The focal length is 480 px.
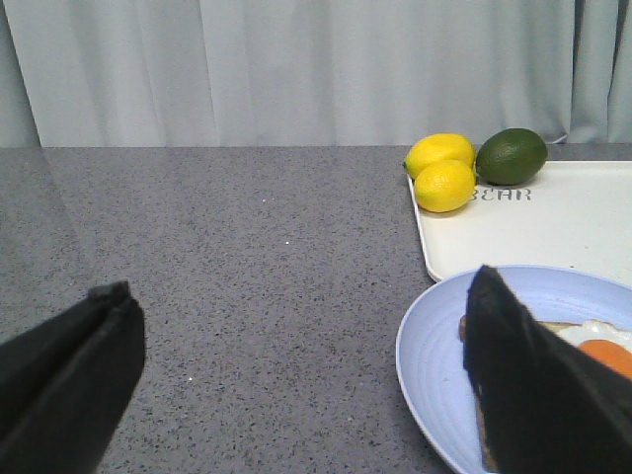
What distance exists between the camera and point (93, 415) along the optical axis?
0.264ft

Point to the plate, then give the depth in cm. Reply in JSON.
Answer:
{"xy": [439, 364], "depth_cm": 35.4}

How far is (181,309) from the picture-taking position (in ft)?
1.39

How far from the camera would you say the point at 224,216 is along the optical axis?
568 mm

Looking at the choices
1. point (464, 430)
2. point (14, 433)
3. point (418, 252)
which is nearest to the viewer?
point (14, 433)

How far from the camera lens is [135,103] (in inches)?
28.79

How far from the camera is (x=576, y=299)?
395mm

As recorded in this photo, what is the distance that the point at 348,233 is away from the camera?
52.5cm

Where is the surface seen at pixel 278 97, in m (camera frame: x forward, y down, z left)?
(0.715, -0.174, 0.056)

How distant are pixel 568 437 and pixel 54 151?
843 mm

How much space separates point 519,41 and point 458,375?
0.50m

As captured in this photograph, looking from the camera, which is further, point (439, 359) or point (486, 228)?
point (486, 228)

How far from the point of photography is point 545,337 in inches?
3.15

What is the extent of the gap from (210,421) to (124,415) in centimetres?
6.0

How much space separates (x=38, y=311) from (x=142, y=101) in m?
0.39

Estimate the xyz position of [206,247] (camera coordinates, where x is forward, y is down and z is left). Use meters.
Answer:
(0.512, 0.034, 0.116)

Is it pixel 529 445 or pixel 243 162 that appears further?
pixel 243 162

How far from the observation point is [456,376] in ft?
1.14
